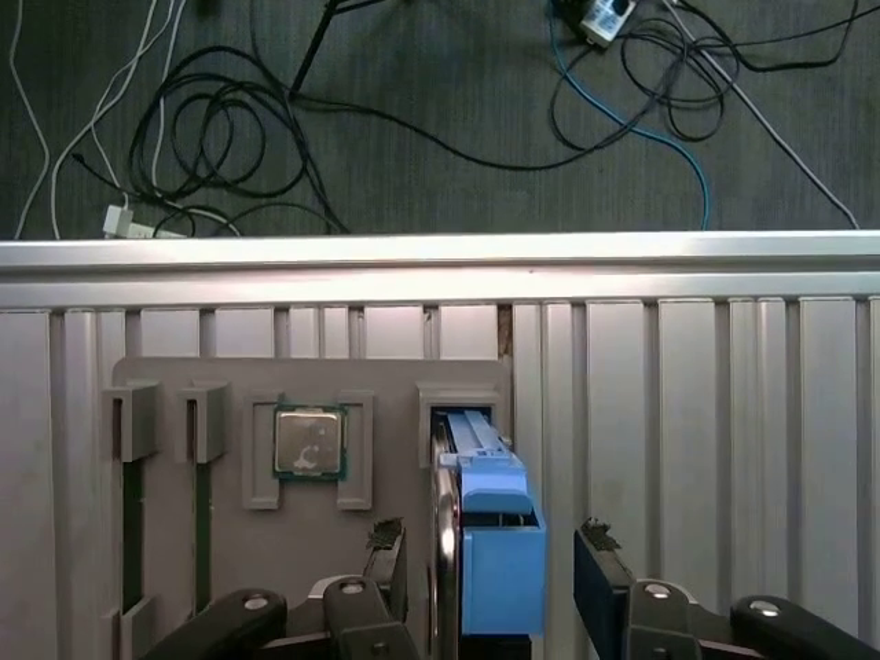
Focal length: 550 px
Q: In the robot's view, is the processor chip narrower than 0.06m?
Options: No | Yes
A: Yes
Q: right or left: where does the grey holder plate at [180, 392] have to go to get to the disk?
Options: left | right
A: right
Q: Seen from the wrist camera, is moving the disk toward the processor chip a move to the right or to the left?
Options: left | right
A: left
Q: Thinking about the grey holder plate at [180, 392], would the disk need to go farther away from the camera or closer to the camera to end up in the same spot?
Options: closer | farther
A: farther
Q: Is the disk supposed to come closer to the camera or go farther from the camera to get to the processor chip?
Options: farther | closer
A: farther
